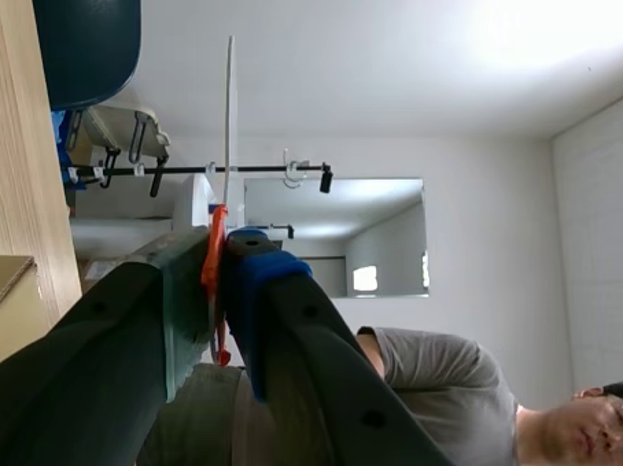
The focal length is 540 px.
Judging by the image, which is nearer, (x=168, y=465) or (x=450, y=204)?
(x=168, y=465)

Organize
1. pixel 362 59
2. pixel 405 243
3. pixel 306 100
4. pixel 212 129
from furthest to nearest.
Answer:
pixel 405 243 → pixel 212 129 → pixel 306 100 → pixel 362 59

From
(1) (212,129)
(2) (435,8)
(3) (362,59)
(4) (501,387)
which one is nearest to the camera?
(4) (501,387)

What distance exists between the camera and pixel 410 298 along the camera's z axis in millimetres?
2526

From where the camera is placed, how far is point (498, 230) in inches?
100.90

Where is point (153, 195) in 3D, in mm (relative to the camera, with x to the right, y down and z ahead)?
(-678, -161, 2250)

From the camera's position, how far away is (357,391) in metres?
0.07

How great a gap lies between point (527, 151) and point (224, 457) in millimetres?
2135

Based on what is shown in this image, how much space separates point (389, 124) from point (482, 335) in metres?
1.05

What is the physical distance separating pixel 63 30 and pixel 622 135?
2214mm

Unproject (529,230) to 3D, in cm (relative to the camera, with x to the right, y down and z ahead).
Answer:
(100.6, -0.9, 257.0)

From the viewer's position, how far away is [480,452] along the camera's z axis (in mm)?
954

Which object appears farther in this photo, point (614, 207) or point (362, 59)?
point (614, 207)

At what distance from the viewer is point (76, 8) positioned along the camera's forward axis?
0.50 metres

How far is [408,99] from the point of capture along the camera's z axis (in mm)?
2142

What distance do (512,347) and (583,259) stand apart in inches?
19.57

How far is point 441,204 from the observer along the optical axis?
100.86 inches

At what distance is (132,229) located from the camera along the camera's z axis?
7.260 ft

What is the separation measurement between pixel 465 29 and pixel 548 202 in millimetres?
1236

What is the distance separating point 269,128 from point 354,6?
960mm

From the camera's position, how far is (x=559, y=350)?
8.288 feet

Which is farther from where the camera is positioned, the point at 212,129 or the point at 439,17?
the point at 212,129

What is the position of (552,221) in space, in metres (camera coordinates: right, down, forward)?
(1.118, -0.054, 2.582)
